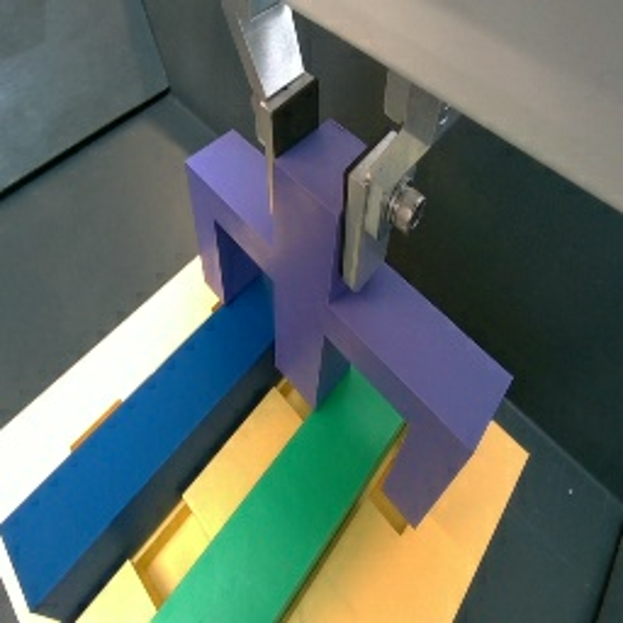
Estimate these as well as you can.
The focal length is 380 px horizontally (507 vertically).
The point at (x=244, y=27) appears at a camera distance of 11.4 cm.
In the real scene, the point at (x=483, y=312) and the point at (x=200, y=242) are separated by 21.1 cm, point to point.
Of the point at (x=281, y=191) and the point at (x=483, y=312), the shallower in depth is the point at (x=281, y=191).
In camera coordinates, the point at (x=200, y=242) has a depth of 21.2 cm.
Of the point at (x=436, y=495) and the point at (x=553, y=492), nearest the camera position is the point at (x=436, y=495).
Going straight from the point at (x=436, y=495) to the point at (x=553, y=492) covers 17.3 cm.
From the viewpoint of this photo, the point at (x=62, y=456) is 21.2 cm away.
